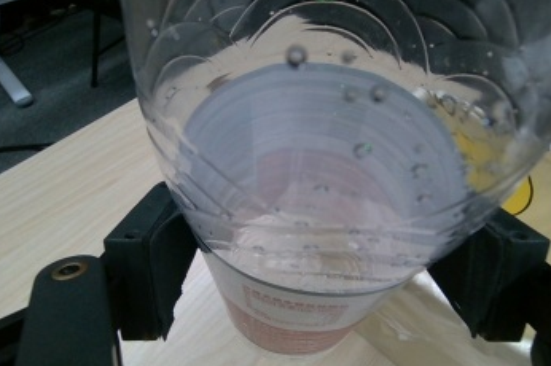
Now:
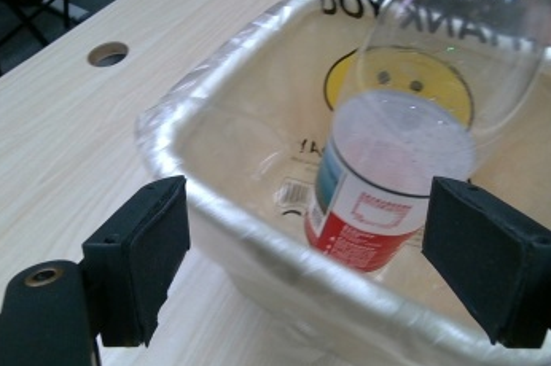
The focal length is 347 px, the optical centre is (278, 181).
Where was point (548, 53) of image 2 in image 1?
out of view
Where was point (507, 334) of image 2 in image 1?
on the gripper
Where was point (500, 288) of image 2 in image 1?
on the gripper
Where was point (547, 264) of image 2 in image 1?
on the gripper
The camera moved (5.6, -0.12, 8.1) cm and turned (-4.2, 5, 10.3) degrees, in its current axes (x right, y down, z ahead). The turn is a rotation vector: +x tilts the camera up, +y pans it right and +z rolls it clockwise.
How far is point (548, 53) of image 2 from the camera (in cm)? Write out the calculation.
In image 1: out of view, so can't triangulate
Depth by eye ≈ 16.7 cm
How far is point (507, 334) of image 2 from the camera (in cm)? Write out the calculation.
In image 1: it moves with the camera, so can't triangulate
Depth by eye ≈ 7.0 cm
